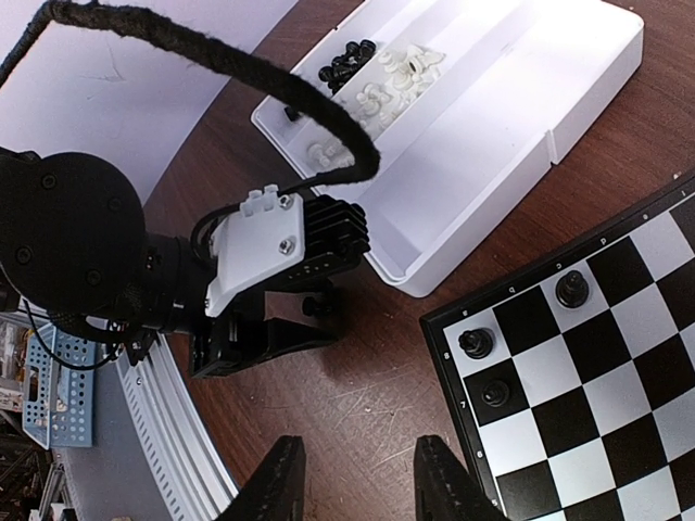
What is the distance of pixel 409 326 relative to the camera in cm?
24.9

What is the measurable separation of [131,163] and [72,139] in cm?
12.0

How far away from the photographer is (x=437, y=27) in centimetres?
30.8

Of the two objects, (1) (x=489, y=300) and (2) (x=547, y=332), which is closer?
(2) (x=547, y=332)

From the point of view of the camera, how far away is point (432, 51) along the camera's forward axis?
31.0 centimetres

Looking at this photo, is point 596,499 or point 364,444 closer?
point 596,499

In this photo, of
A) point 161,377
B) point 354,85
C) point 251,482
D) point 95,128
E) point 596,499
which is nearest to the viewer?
point 251,482

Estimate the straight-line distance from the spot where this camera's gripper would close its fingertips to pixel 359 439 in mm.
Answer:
166

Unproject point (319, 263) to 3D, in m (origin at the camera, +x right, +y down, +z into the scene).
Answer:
(-0.015, 0.003, 0.167)

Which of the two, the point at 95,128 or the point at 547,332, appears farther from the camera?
the point at 95,128

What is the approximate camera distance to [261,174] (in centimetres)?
39.3

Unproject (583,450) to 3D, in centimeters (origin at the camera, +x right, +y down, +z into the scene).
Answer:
(12.3, 10.3, 15.2)

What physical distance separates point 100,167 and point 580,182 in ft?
0.86

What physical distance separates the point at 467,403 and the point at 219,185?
375 mm

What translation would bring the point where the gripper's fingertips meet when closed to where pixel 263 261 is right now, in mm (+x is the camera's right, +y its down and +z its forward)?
(-43, -53, 75)

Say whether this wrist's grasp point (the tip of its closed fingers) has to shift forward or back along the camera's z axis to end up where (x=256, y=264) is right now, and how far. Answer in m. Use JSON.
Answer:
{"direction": "forward", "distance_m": 0.077}

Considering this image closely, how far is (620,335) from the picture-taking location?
0.526 ft

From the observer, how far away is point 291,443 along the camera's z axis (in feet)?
0.28

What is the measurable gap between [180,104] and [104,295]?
544 mm

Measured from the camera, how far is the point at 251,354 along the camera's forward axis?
0.20 meters

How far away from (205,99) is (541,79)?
51.7cm

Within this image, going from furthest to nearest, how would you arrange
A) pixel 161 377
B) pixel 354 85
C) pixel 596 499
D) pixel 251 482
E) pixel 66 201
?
pixel 161 377
pixel 354 85
pixel 596 499
pixel 66 201
pixel 251 482

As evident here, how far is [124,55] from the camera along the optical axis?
17.31 inches

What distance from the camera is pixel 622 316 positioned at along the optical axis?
16.3cm

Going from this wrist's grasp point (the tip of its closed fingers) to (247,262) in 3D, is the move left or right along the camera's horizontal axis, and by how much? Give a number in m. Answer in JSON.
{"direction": "left", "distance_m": 0.053}

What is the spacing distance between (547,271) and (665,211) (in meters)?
0.09

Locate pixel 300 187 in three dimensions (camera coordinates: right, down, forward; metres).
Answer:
(-0.026, -0.035, 0.178)
